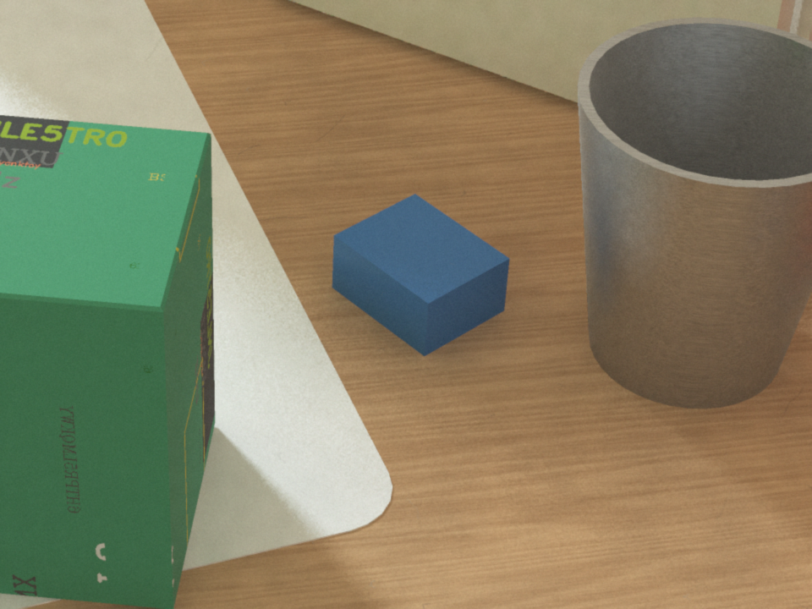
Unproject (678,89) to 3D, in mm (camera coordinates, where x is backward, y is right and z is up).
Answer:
(-580, 76, 60)

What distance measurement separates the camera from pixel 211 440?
0.556 m

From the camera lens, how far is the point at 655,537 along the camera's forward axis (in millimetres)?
536

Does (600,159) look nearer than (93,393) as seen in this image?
No

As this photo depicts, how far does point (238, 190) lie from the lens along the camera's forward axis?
2.108ft

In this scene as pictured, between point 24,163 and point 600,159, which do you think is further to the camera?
point 600,159

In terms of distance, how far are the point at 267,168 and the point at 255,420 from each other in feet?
0.384

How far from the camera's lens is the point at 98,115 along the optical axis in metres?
0.670

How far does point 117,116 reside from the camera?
0.670 m

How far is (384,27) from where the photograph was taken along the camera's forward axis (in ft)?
2.330

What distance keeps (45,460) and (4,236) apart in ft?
0.177

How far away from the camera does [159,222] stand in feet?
1.544

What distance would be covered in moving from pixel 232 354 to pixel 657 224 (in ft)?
0.426

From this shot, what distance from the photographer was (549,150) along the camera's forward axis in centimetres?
66.8

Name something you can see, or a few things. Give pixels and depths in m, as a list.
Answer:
- cup [689,239]: 0.529 m

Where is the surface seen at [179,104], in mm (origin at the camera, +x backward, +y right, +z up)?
(-677, -74, 65)

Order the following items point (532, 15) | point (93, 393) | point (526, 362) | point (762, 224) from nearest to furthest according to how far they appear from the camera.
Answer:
1. point (93, 393)
2. point (762, 224)
3. point (526, 362)
4. point (532, 15)

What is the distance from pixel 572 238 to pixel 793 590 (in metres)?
0.150
